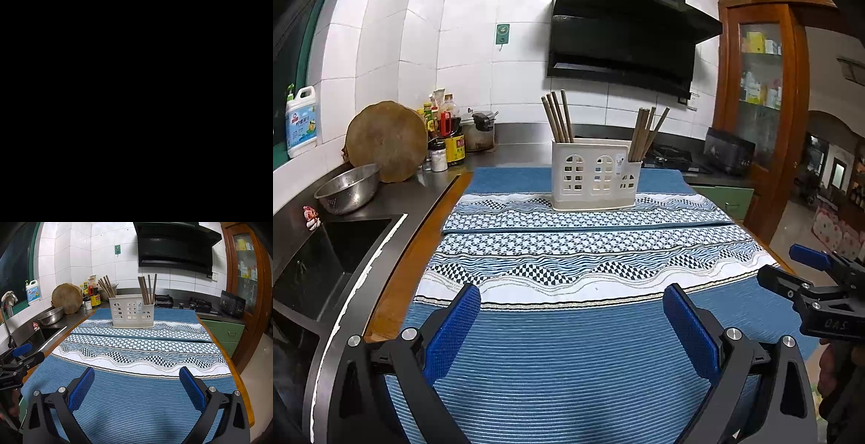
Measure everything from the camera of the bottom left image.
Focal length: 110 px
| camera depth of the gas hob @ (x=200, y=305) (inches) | 34.7 |
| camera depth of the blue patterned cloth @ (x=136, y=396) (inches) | 8.3 |
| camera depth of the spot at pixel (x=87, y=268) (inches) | 38.2 |
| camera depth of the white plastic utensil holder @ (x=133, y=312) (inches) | 17.3 |
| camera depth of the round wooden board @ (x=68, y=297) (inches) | 29.6 |
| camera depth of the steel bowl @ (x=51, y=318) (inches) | 25.1 |
